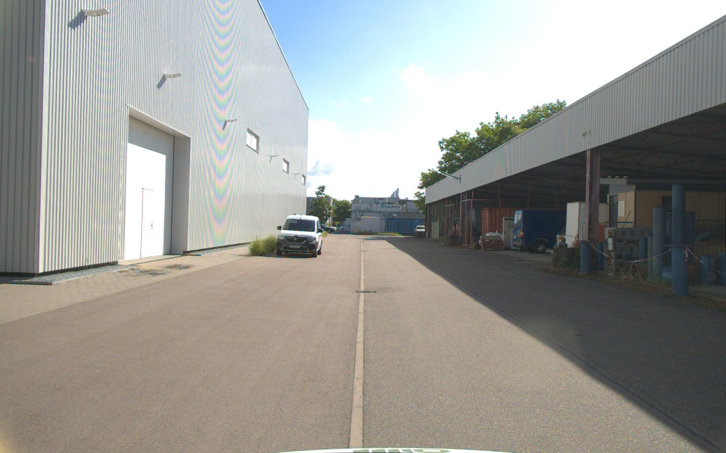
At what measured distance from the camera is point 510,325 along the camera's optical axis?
9254mm

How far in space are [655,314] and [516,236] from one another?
2388cm

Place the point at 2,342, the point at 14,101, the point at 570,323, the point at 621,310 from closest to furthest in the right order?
the point at 2,342, the point at 570,323, the point at 621,310, the point at 14,101

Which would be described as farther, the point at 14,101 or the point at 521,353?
the point at 14,101

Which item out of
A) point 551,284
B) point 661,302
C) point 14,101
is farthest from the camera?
point 551,284

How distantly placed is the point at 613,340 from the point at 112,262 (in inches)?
525

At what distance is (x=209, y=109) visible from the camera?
26.6 metres

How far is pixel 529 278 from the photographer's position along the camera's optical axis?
17.3 meters

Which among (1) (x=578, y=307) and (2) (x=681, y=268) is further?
(2) (x=681, y=268)

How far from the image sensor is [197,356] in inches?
269

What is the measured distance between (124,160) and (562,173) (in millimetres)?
32478

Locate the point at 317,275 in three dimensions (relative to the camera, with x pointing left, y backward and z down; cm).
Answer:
(156, -1859, 152)

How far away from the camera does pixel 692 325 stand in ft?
30.5

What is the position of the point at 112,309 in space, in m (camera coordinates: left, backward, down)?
(4.10, -9.77, 1.32)

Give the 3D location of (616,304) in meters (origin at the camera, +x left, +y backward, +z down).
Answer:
(-4.74, -11.67, 1.49)

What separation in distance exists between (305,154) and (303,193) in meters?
4.54

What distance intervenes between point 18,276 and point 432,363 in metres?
10.3

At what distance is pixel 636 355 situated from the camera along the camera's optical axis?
23.5 ft

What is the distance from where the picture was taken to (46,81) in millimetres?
12932

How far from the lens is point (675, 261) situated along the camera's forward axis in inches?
515

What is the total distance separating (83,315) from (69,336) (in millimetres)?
1689

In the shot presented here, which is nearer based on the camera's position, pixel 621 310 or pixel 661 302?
pixel 621 310

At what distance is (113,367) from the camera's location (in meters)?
6.06
